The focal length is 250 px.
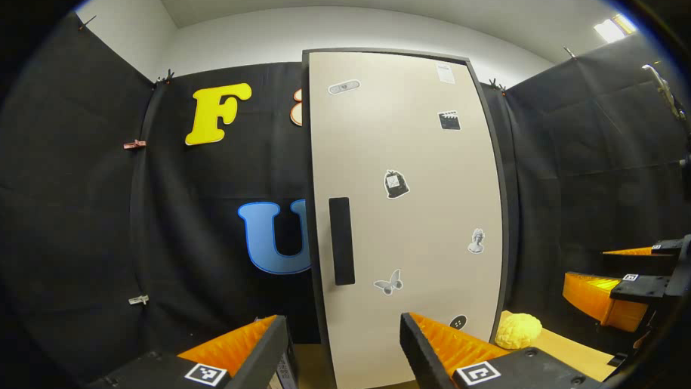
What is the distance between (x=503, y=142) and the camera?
1045mm

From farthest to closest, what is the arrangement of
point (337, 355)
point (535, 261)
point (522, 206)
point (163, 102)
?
point (522, 206), point (535, 261), point (163, 102), point (337, 355)

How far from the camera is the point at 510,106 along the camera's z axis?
1054mm

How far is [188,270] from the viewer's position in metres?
0.78

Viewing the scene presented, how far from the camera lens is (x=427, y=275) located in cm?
39.5

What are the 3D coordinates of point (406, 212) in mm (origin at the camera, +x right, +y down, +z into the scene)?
(103, 34, 402)

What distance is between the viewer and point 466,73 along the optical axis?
439 mm

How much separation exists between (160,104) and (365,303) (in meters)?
1.20

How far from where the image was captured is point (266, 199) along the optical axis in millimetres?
854

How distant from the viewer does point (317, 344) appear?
32.33 inches

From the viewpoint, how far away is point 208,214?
0.82 metres

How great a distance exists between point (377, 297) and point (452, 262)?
154mm

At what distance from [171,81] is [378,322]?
1.33 meters

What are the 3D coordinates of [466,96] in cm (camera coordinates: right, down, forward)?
(25.2, -23.8, 43.1)

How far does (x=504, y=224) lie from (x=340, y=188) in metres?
0.34

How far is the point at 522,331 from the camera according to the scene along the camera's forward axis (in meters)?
0.53

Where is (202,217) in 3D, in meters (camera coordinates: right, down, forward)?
(-0.545, 0.095, 0.811)

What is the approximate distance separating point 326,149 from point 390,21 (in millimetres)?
1245

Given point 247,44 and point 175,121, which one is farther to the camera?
point 247,44

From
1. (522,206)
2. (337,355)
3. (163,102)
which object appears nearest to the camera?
(337,355)

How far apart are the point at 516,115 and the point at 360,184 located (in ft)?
3.91

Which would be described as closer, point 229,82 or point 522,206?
point 229,82

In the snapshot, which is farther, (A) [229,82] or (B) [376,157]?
(A) [229,82]
